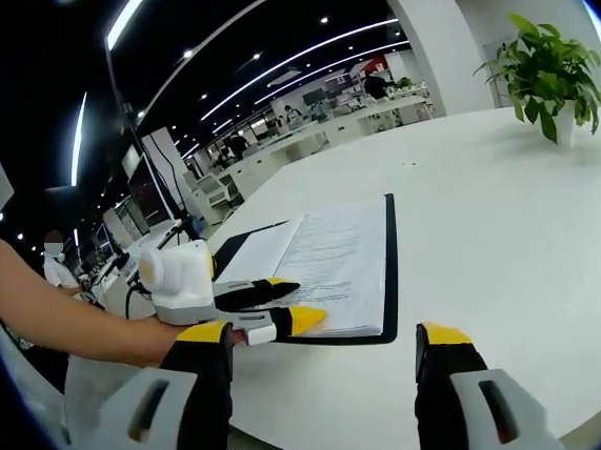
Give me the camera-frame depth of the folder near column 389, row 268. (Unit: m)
0.267
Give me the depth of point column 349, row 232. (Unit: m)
0.370
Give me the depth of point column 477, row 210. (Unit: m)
0.263
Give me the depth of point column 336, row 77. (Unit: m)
4.283
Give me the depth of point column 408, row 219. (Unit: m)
0.335
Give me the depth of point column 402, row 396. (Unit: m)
0.132
